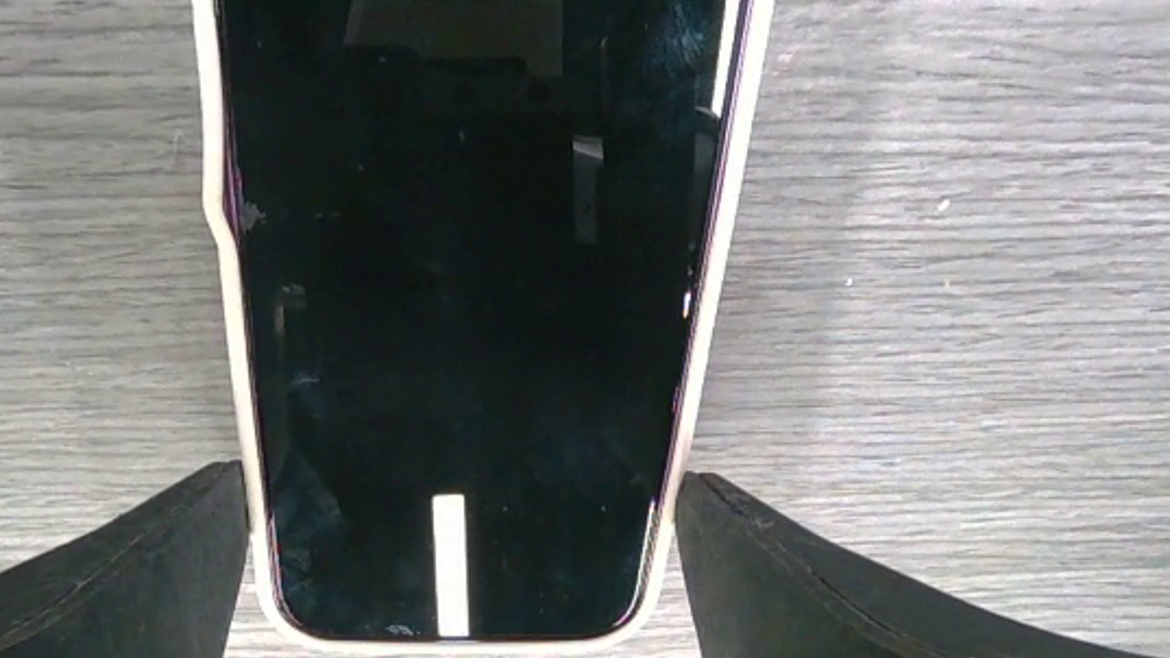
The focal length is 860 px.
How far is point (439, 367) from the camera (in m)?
0.138
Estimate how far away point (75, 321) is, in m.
0.142
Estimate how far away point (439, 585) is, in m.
0.161
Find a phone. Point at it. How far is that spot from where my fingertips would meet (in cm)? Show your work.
Where the fingertips would meet: pixel (460, 498), depth ~ 14.9 cm
Phone: pixel (480, 81), depth ~ 11.8 cm
Ahead = object depth - fingertip depth = 11.8 - 14.9 = -3.1 cm
Right of the fingertips ~ 0.3 cm
Down from the fingertips ~ -6.1 cm
Straight-line distance = sqrt(ahead**2 + right**2 + down**2) = sqrt((-3.1)**2 + 0.3**2 + (-6.1)**2) = 6.8 cm
